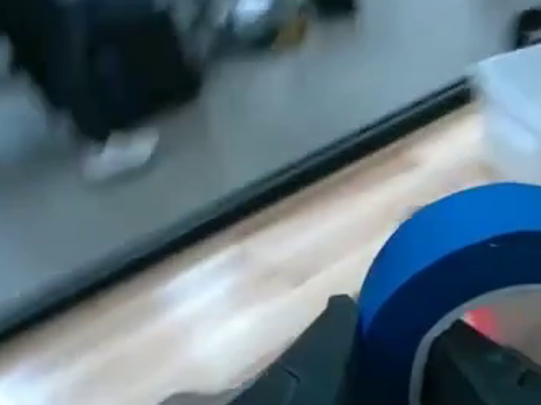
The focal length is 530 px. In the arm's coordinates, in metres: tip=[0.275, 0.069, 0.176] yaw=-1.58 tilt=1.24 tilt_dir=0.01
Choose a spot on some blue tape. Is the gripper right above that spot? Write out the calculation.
Blue tape: pixel (505, 235)
Going straight down, the gripper lands at: (387, 323)
Offset right in the image: about 0.018 m
Offset up in the image: about -0.010 m, after correcting for the viewing angle (in raw pixels, the point is above the landing spot)
Image right, in the arm's axes = (cos(yaw), sin(yaw)) = (cos(-1.58), sin(-1.58)) = (-0.009, -1.000)
Image up, in the arm's axes = (-sin(yaw), cos(yaw)) = (1.000, -0.009)
Move = offset right * image right + offset up * image up = 0.018 * (-0.009, -1.000) + (-0.010) * (1.000, -0.009) = (-0.010, -0.018) m
Target = tip + move = (0.275, 0.069) + (-0.010, -0.018) = (0.265, 0.051) m
Distance to move = sqrt((-0.010)^2 + (-0.018)^2) = 0.021 m
Lined up (within 0.02 m)? 0.021 >= 0.02, so no
